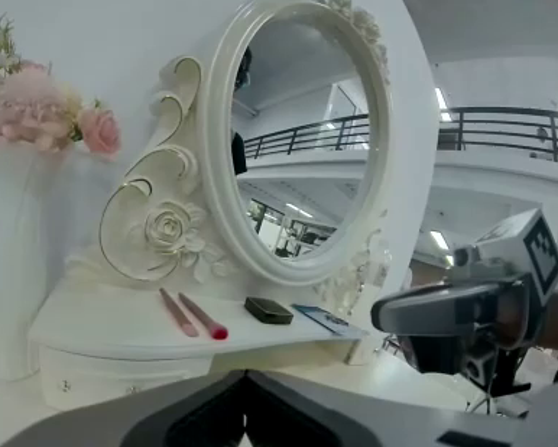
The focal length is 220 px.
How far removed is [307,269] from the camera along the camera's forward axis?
453 mm

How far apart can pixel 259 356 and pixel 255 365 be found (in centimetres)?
3.3

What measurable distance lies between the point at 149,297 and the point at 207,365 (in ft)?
0.396

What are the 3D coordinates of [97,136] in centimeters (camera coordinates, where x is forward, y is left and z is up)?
(14.3, 14.5, 8.0)

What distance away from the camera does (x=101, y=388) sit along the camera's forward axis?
115 millimetres

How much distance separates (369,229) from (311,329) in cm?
35.2

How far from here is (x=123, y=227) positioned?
23.3cm

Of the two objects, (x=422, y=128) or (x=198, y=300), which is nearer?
(x=198, y=300)

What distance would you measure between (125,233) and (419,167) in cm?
107.0

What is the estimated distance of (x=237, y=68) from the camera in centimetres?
30.0

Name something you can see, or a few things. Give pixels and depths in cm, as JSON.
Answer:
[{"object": "drawer", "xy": [96, 382], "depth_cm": 11.3}]

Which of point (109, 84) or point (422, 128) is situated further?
point (422, 128)

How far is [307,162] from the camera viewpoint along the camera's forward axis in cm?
435.8

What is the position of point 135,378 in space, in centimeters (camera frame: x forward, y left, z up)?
(13.5, 12.5, -13.4)

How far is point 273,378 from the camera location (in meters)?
0.087

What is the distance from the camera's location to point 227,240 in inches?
12.87

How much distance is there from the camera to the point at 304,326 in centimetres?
36.3

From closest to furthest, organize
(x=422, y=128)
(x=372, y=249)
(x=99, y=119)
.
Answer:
(x=99, y=119) → (x=372, y=249) → (x=422, y=128)
